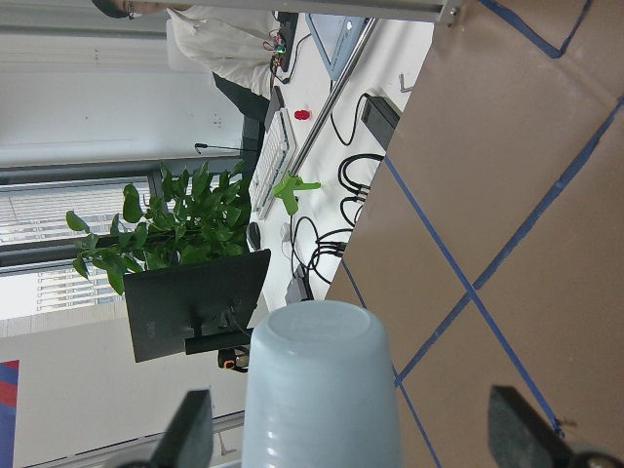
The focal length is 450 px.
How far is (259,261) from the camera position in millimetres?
1029

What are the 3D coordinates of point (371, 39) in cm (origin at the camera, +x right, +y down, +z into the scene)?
(10.0, -33.6, 78.2)

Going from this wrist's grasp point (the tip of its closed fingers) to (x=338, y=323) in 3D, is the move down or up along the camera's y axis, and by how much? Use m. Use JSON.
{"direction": "up", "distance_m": 0.021}

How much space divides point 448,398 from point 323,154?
0.61 m

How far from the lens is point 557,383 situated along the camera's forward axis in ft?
1.40

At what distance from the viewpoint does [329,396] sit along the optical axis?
16.2 centimetres

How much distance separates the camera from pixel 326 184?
1033 mm

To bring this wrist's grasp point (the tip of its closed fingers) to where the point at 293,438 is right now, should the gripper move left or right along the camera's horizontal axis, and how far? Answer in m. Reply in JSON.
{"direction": "left", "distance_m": 0.019}

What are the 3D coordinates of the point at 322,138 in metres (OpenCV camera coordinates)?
(0.018, -0.214, 1.019)

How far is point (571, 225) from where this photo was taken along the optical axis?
39.3 centimetres

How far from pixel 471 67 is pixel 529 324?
271 millimetres

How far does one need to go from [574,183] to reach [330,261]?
636mm

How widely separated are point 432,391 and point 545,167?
13.59 inches

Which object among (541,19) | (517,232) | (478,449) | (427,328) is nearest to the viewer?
(541,19)

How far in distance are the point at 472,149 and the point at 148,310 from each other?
0.82m

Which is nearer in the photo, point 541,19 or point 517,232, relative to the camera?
point 541,19

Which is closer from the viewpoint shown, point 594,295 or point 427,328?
point 594,295

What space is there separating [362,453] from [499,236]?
1.192 feet

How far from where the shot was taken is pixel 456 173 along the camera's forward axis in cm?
51.9

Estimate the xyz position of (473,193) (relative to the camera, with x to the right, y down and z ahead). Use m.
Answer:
(0.175, -0.045, 0.499)

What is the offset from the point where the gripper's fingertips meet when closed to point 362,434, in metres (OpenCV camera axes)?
(0.006, 0.015, 0.004)

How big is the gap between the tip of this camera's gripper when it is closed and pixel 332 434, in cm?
1.4

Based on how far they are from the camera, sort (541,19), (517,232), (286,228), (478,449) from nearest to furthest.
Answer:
(541,19) → (517,232) → (478,449) → (286,228)

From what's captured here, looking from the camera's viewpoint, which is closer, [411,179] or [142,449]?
[411,179]

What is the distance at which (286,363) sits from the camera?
16.5 cm

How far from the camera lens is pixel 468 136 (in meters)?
0.49

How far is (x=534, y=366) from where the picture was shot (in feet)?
1.47
